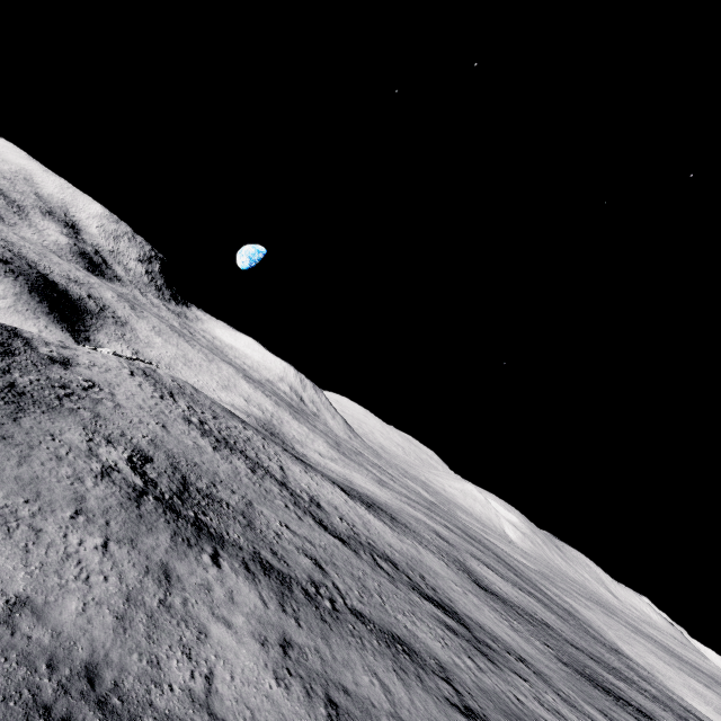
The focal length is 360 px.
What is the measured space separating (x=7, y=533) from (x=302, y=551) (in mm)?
13908

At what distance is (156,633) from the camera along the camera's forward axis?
902 cm

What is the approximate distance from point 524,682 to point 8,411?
3029 cm

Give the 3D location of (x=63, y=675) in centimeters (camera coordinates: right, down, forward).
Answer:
(-564, 598, 685)

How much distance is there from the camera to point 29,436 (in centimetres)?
1502

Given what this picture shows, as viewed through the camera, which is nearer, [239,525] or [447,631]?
[239,525]

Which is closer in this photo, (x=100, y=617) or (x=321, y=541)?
(x=100, y=617)

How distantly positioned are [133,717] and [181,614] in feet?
11.0

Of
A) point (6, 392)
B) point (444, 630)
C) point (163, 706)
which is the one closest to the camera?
point (163, 706)

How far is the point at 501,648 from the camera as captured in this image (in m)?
24.9

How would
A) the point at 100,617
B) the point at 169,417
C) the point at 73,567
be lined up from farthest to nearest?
1. the point at 169,417
2. the point at 73,567
3. the point at 100,617

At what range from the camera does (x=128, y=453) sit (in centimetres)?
1928

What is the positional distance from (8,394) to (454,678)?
24.7 m

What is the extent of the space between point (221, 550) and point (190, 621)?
4878 millimetres

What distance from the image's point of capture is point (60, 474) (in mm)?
13406

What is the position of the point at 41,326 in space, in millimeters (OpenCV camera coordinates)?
(-69712, -7500, 78688)

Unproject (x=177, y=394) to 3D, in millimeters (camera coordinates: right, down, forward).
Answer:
(-20693, 3884, 40750)

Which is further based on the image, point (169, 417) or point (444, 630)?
point (169, 417)

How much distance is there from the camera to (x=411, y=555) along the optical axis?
37031mm

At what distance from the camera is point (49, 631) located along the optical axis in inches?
296

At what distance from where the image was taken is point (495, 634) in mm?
27375

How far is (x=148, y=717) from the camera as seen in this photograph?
23.1 ft

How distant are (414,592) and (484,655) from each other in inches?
222
